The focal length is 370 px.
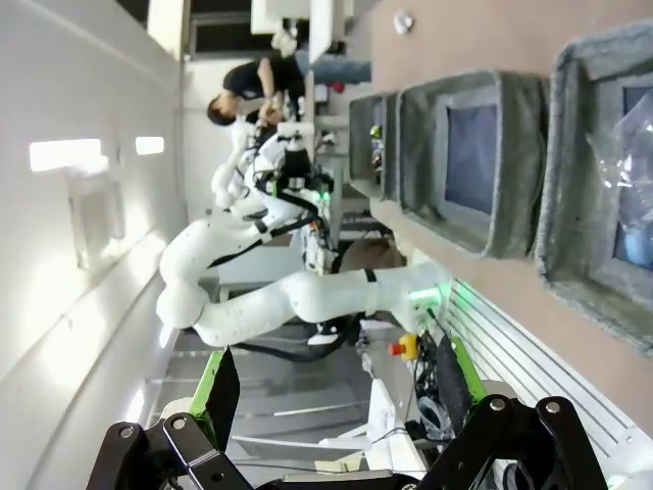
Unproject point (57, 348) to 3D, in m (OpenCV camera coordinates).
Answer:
(-1.690, 0.595, 1.881)

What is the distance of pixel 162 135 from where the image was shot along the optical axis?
15.012 feet

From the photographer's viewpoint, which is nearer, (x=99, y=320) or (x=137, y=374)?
(x=99, y=320)

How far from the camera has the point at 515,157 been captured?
0.36 m

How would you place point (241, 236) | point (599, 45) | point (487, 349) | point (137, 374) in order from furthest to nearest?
point (137, 374) → point (241, 236) → point (487, 349) → point (599, 45)

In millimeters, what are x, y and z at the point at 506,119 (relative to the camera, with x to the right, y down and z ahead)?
(191, -141, 342)

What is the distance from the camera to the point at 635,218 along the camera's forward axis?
23.3 centimetres

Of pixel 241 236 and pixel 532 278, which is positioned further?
pixel 241 236

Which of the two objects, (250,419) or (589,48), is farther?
(250,419)

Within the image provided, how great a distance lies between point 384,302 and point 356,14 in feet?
12.62

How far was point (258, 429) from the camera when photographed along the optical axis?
3.67 meters

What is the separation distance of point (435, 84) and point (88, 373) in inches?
111.44

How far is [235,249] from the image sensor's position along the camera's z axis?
39.08 inches

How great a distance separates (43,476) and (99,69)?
3.16 metres

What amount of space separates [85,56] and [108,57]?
509 millimetres

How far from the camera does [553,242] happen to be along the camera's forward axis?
0.964ft

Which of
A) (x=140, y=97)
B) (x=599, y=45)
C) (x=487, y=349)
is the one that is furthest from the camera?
(x=140, y=97)

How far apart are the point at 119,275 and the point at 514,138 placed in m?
3.43

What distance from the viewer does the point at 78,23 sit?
80.91 inches

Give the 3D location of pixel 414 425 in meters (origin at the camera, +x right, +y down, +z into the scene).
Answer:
(0.271, 0.513, 1.022)

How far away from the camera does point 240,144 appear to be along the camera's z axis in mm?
2331

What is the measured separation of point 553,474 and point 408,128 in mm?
606

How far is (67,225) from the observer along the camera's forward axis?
2.19 m
